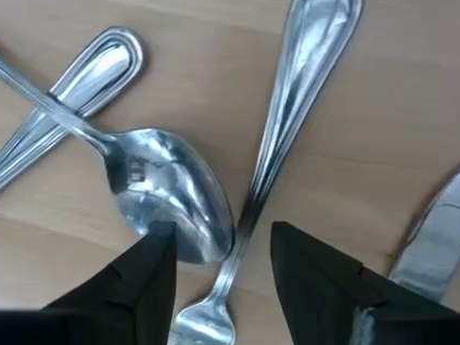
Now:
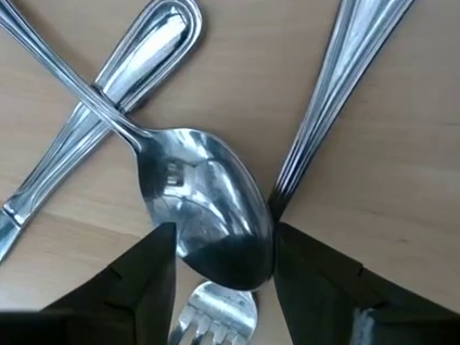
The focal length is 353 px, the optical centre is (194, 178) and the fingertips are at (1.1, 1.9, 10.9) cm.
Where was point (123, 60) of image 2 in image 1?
[76, 76]
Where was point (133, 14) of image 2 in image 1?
[86, 40]
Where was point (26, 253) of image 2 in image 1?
out of view
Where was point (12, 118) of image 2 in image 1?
out of view
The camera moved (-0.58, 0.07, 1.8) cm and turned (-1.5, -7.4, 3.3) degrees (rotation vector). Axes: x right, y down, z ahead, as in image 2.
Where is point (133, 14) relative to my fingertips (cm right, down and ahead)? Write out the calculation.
In image 1: (86, 40)
Lens distortion: small
Corrected for the turn = (86, 40) rotated by (1.5, 7.4, -3.3) degrees = (126, 39)
Parallax in y = 39 − 14 = 25 px
Pixels from centre = 39 − 178 = -139 px
Depth = (focal length × move down − pixels from centre × move ahead) / parallax = (353 × 0.07 − (-139) × 1.8) / 25 = (24.71 − (-250.2)) / 25 = 274.91 / 25 = 11.0 cm
Right of the camera = (x − centre x) × depth / focal length = (133 − 194) × 11.0 / 353 = -1.9 cm
Down from the camera = (y − centre y) × depth / focal length = (14 − 178) × 11.0 / 353 = -5.1 cm
Offset = (right, down, depth) − fingertips = (-1.9, -5.1, 11.0) − (1.1, 1.9, 10.9) = (-3.0, -7.0, 0.1) cm
Between the fingers? no
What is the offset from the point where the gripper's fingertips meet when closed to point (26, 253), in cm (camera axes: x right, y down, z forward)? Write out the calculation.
In image 1: out of view, so can't triangulate
Depth ≈ 15.6 cm
Right of the camera = (x − centre x) × depth / focal length = (26 − 194) × 15.6 / 353 = -7.4 cm
Down from the camera = (y − centre y) × depth / focal length = (253 − 178) × 15.6 / 353 = 3.3 cm
Offset = (right, down, depth) − fingertips = (-7.4, 3.3, 15.6) − (1.1, 1.9, 10.9) = (-8.5, 1.4, 4.7) cm
Between the fingers? no
